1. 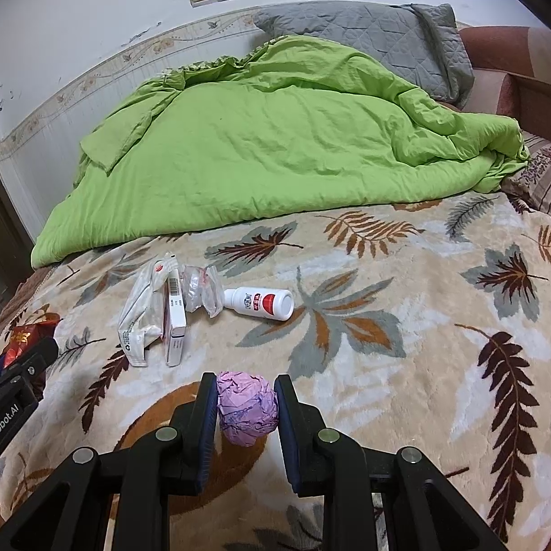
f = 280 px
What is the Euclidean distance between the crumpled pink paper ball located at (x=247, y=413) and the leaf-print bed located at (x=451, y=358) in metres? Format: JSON {"answer_m": 0.188}
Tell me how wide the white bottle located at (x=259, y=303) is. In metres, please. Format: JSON {"answer_m": 0.030}
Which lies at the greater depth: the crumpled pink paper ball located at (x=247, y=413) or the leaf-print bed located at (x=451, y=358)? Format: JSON {"answer": "leaf-print bed"}
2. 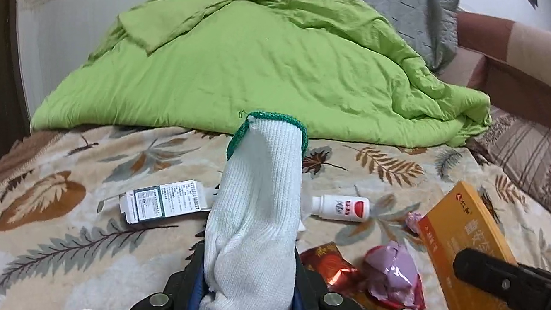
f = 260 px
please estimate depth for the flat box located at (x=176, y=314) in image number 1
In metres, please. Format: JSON {"answer_m": 0.255}
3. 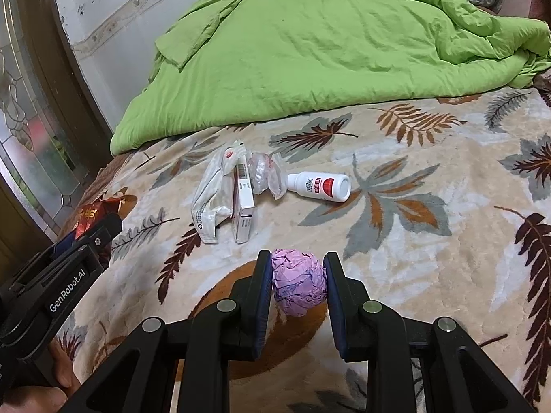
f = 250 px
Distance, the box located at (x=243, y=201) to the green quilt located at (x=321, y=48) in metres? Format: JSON {"answer_m": 0.430}
